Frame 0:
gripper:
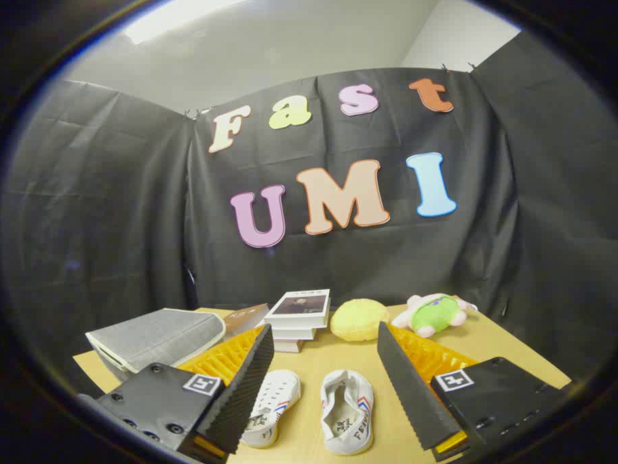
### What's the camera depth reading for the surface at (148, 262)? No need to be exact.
984 millimetres.

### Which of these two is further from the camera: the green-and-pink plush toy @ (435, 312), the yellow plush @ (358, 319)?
I think the yellow plush.

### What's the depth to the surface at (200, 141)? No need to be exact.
It's 1304 millimetres away.

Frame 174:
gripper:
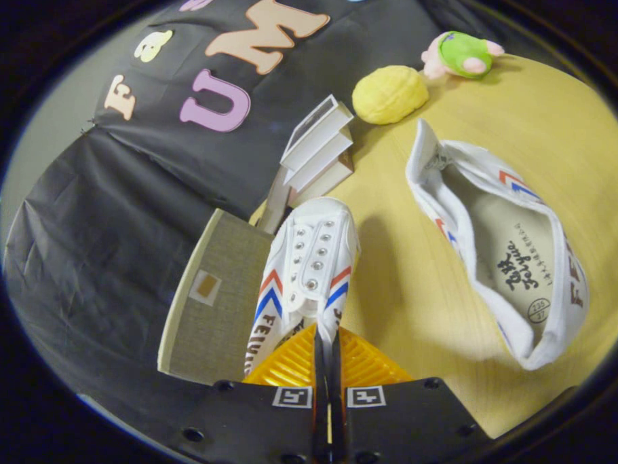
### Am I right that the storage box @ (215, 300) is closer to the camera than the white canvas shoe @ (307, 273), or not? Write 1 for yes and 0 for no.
0

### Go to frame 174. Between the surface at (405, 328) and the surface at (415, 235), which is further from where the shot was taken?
The surface at (415, 235) sits farther back.

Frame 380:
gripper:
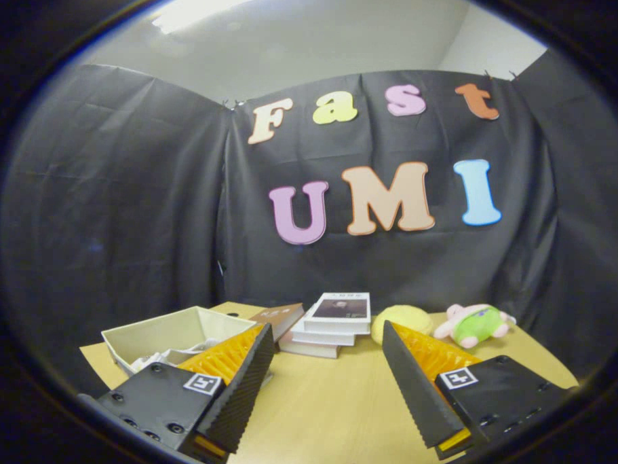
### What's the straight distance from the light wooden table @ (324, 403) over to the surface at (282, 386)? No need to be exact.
Straight line: 107 millimetres.

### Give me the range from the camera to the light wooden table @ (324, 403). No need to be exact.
It's roughly 305 millimetres from the lens.

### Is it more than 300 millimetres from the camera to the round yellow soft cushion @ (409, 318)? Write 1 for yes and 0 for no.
1

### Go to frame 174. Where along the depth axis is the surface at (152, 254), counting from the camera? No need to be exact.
I'd say 864 millimetres.

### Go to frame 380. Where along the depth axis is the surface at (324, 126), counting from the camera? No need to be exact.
Maybe 1119 millimetres.

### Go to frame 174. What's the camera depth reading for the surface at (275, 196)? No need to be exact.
About 505 millimetres from the camera.

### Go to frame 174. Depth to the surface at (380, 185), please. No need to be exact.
The depth is 317 millimetres.

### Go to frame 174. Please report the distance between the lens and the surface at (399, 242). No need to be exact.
It's roughly 228 millimetres from the lens.

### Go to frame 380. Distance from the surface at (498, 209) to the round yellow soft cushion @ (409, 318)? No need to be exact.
Approximately 716 millimetres.

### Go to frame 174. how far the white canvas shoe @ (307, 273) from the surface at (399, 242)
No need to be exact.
Estimated: 132 millimetres.

